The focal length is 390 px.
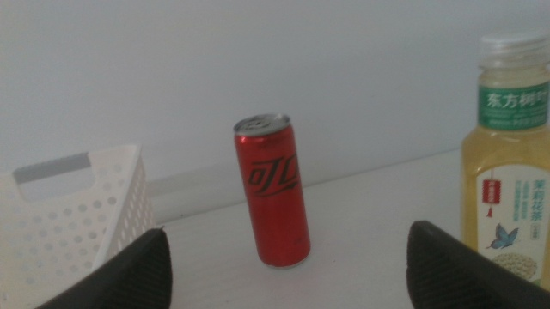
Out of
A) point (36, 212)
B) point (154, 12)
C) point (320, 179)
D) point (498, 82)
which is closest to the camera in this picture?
point (498, 82)

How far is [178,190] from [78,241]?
0.15 m

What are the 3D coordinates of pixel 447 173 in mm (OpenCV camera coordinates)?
(240, 27, 545)

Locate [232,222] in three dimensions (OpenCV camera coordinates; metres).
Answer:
(-0.057, 0.091, 0.518)

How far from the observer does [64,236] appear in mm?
417

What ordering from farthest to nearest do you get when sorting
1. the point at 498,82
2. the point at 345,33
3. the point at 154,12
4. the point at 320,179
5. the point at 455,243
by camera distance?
the point at 320,179, the point at 345,33, the point at 154,12, the point at 498,82, the point at 455,243

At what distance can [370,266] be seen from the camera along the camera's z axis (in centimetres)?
39.2

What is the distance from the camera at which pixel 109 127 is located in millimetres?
490

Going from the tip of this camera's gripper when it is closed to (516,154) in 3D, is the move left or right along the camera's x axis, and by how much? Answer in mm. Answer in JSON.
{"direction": "right", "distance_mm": 146}

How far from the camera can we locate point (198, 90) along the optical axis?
496 millimetres

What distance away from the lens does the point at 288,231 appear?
0.39 m

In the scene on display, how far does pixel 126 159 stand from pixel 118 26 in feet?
0.54

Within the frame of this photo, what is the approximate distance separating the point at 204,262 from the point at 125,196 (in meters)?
0.18

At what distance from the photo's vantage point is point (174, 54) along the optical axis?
1.552 feet

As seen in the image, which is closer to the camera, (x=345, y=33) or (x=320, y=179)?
(x=345, y=33)

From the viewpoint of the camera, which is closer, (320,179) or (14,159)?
(14,159)

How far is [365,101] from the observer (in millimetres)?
546

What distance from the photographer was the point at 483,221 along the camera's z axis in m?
0.27

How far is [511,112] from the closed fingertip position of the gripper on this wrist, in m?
0.19

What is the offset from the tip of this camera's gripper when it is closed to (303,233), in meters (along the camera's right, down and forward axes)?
(0.025, 0.050, 0.283)

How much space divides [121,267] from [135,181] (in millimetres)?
266

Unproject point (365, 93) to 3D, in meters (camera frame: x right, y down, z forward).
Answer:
(0.126, -0.085, 0.542)

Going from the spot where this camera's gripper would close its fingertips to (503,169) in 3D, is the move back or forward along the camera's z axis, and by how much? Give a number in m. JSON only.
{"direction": "forward", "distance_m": 0.128}

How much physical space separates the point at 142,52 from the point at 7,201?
21.4 centimetres

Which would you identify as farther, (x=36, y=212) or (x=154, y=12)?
(x=154, y=12)

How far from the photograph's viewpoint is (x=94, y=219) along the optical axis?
41.7cm

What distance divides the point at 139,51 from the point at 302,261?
30.7cm
